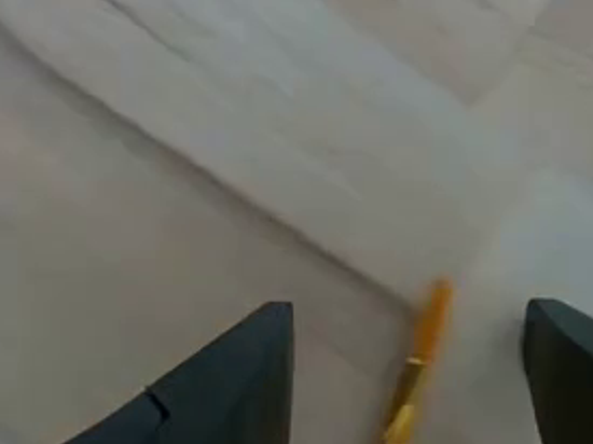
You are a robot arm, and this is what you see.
From the camera's point of view, is point [42, 259] more than 49 mm away?
Answer:
yep
distance from camera to the thin brush at [395, 440] (mm)? Tell me briefly.
Answer:
The thin brush at [395, 440] sits 110 mm from the camera.
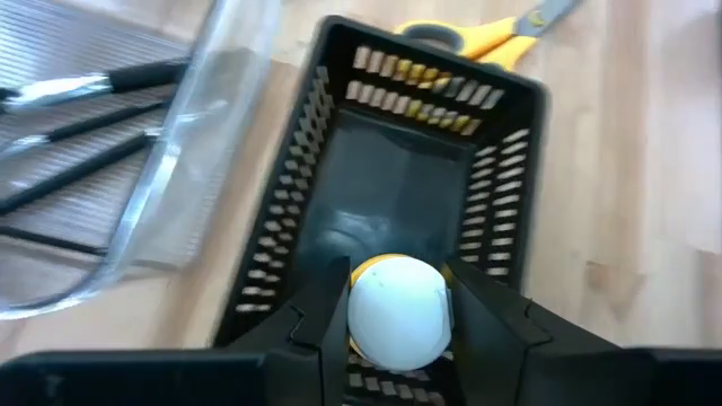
From the camera's point of view, is the white paint pot at [397, 312] more than 200 mm away?
Answer:
nope
distance from camera to the black slotted basket at [337, 158] (mm)? Tell me briefly.
Answer:
The black slotted basket at [337, 158] sits 205 mm from the camera.
